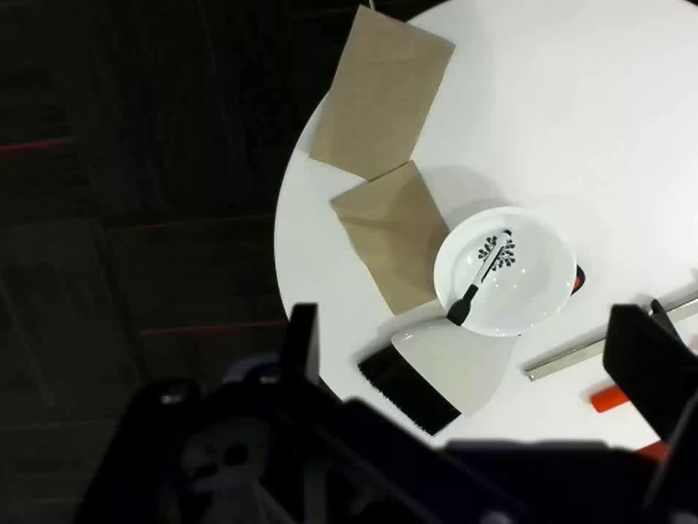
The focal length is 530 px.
How far does pixel column 550, row 239 lie from the point of view of this shot?
55.8 cm
Is pixel column 24, row 444 more in the foreground than pixel column 411, row 283?
No
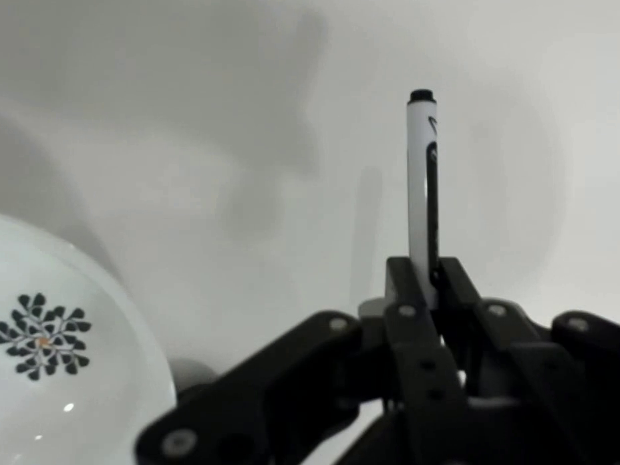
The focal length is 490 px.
How far does pixel column 542, row 256 lie from the point of view of this shot?
24.9 cm
Is pixel column 298, row 331 more in the foreground than pixel column 97, row 388?
Yes
